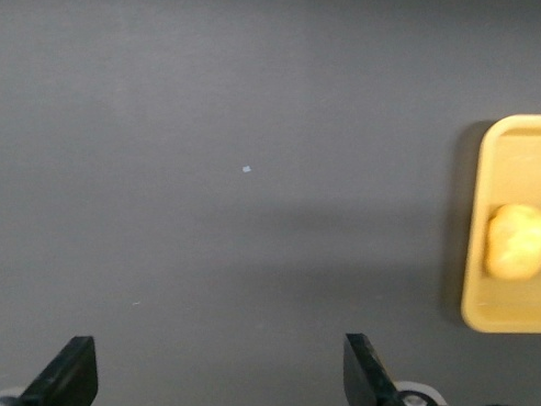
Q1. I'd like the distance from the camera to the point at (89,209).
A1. Approx. 19.9 in

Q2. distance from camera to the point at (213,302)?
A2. Approx. 21.2 in

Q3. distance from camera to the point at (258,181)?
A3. Approx. 20.2 in

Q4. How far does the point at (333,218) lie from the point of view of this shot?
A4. Approx. 20.8 in

